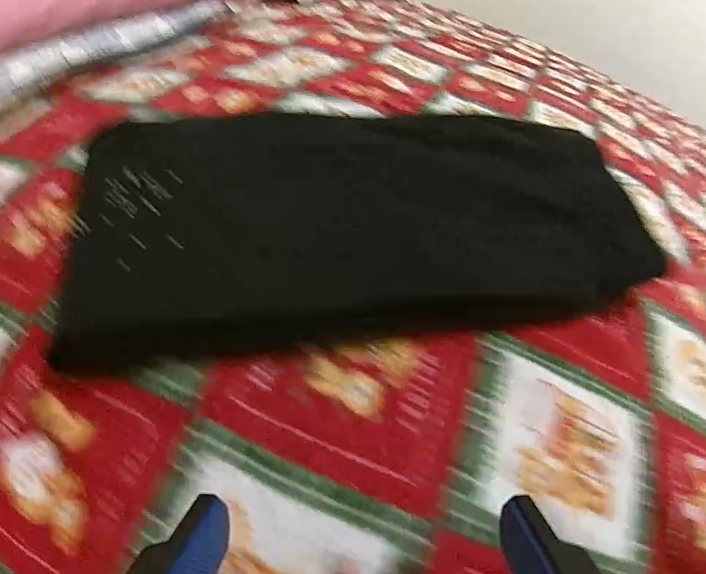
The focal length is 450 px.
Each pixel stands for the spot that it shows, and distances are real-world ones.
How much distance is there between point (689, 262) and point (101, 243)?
423mm

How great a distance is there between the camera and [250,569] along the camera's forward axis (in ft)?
0.381

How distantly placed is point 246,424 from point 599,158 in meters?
0.260

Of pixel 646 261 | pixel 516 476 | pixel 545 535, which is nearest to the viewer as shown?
pixel 545 535

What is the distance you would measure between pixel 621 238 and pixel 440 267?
0.394 feet

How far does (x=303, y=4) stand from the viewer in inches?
29.66

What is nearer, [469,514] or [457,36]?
[469,514]

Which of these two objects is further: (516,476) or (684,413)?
(684,413)

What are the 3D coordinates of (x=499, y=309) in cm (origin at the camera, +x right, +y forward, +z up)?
(6.4, 18.8, -0.8)

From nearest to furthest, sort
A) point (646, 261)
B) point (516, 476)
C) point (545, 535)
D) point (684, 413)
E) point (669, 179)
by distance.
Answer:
point (545, 535)
point (516, 476)
point (684, 413)
point (646, 261)
point (669, 179)

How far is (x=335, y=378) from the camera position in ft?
0.533

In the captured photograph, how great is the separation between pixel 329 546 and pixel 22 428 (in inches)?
5.05

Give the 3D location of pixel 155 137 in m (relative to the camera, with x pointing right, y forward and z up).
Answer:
(-0.107, 0.222, 0.088)

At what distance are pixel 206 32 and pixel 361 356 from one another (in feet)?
1.863

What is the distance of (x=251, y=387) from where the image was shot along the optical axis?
0.156 metres

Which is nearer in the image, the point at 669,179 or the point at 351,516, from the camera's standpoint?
the point at 351,516

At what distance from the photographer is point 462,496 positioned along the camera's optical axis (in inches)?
5.43

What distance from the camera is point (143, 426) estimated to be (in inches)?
5.56

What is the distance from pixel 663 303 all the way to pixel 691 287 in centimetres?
6.9

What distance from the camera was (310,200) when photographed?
0.197 metres

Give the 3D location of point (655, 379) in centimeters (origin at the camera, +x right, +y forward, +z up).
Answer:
(15.7, 19.0, -4.0)

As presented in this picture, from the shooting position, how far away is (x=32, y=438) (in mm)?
132

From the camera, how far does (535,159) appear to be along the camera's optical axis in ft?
0.789
